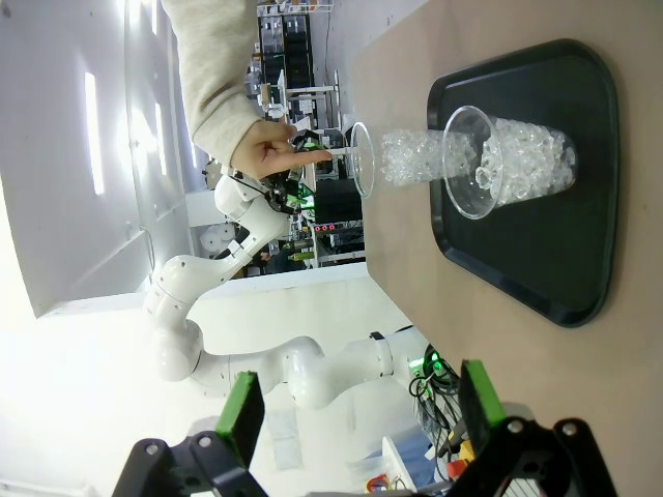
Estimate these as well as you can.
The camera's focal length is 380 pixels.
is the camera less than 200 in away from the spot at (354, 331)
yes
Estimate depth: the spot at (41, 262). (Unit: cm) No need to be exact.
roughly 206 cm
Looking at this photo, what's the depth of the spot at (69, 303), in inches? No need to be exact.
roughly 81 in
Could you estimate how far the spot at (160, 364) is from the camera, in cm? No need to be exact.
roughly 71 cm
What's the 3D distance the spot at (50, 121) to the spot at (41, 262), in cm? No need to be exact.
roughly 109 cm
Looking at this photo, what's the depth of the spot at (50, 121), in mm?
roughly 2131 mm
